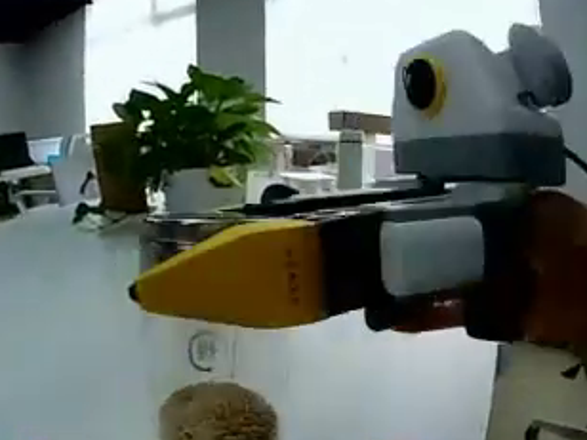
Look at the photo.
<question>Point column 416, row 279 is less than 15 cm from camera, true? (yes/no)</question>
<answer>yes</answer>
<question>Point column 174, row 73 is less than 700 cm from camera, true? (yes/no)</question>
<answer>yes</answer>
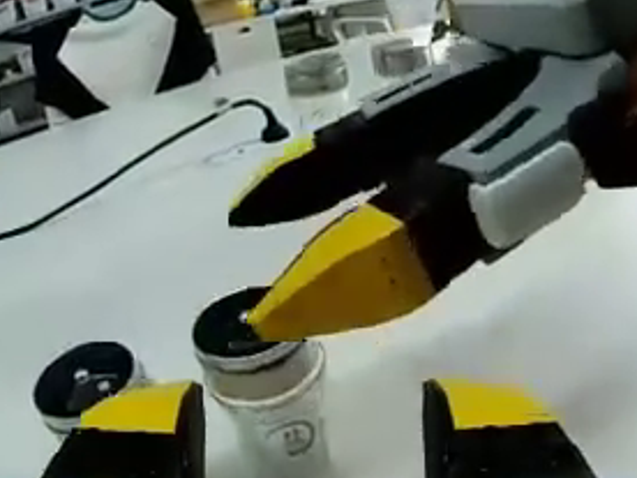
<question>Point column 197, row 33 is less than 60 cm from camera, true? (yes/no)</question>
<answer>no</answer>
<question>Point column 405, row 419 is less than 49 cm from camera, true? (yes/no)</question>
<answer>yes</answer>
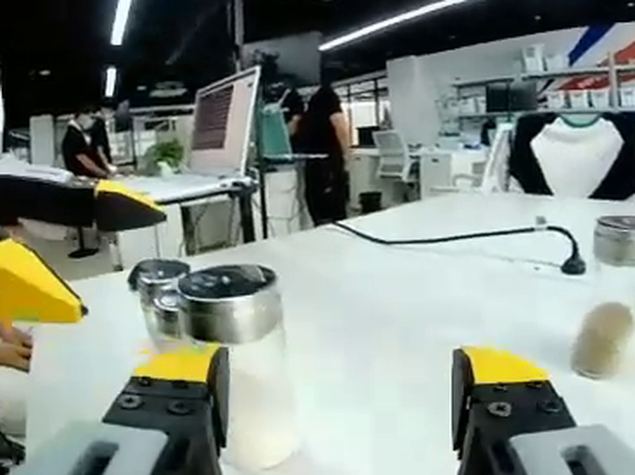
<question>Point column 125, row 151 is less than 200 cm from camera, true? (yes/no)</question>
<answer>no</answer>
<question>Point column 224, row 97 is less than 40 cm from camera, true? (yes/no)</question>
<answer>no</answer>
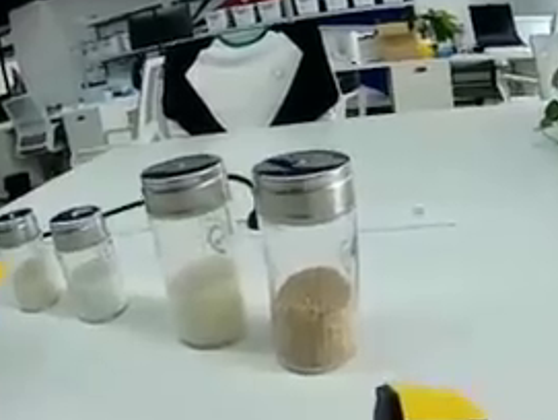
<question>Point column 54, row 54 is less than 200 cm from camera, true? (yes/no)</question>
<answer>no</answer>
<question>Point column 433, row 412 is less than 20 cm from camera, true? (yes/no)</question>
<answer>yes</answer>
